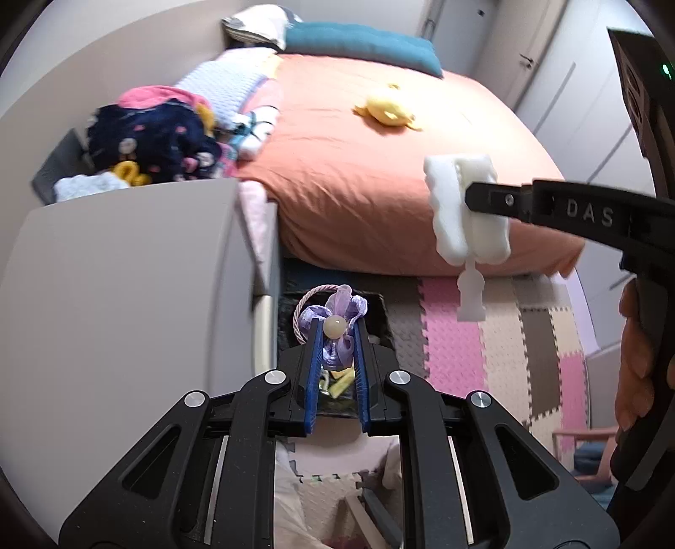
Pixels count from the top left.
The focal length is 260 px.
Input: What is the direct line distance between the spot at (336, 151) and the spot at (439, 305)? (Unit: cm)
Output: About 73.4 cm.
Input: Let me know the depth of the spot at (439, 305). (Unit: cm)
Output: About 103.9 cm.
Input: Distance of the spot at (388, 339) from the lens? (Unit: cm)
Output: About 73.7 cm.
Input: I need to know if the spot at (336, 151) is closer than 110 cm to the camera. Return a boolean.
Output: True
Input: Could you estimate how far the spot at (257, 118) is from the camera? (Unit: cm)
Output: About 66.4 cm.
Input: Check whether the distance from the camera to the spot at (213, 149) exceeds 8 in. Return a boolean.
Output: True
